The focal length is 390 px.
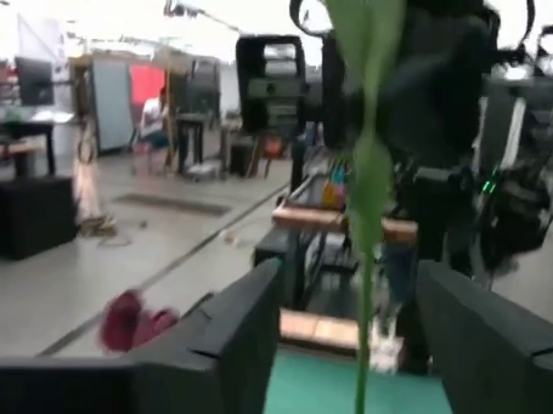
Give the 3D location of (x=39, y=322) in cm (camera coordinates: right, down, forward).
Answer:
(-140.8, 69.3, 249.2)

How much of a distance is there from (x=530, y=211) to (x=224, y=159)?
4.85 meters

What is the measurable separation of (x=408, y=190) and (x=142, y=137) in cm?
562.0

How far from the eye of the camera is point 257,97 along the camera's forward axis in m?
0.21

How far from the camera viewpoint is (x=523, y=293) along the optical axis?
9.241ft

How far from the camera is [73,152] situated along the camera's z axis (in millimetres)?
4345

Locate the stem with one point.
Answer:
(366,233)

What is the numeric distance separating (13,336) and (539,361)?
282.2cm

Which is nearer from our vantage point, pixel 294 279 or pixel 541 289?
pixel 294 279

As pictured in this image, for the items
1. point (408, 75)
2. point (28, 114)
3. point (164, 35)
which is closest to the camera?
point (408, 75)

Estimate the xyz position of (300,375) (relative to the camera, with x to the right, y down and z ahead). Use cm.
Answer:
(4.6, 30.9, 71.2)

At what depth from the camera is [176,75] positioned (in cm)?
548.2

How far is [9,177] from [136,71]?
7.999ft

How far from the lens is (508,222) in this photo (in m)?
1.65

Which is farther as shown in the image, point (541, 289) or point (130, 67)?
point (130, 67)

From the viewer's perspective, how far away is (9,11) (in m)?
4.11

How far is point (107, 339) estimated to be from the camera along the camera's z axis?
0.976ft

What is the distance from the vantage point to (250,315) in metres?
0.07
